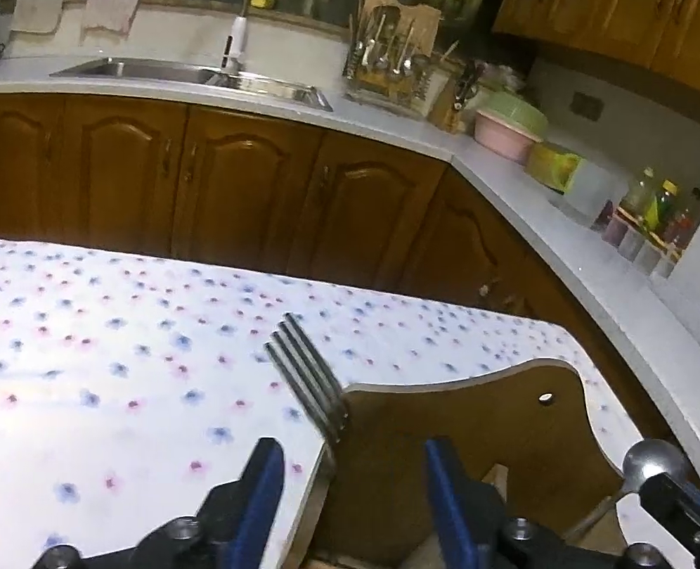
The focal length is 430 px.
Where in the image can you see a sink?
(188,73)

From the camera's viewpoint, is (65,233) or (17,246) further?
(65,233)

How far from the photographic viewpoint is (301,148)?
108.6 cm

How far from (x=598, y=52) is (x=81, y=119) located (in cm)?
138.8

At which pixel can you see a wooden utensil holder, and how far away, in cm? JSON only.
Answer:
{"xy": [462, 411], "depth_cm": 15.5}

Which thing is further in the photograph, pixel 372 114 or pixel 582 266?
pixel 372 114

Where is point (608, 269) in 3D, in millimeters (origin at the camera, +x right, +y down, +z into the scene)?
(513, -43, 759)

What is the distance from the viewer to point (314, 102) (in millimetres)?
1205

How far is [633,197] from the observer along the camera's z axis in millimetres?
1004

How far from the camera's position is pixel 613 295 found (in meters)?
0.642

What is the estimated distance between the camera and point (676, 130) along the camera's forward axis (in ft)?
3.151

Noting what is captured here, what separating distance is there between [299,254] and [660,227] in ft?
3.380

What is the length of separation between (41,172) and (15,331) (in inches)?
37.64

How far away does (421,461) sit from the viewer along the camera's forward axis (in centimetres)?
16.9

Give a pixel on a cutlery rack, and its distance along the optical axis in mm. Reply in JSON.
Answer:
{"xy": [392, 66], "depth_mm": 1300}

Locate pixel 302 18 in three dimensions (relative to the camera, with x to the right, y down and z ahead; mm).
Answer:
(-162, -941, 1317)

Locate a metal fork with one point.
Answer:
[304,368]

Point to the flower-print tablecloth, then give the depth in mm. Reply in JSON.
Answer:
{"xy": [55, 404], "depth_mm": 249}

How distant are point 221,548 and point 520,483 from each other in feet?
0.474

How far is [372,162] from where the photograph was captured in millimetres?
1139

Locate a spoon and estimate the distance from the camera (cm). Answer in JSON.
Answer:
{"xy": [649, 458], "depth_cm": 15.7}

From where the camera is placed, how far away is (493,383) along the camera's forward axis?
0.148 m

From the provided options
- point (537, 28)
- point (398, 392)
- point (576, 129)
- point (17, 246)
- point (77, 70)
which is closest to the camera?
point (398, 392)
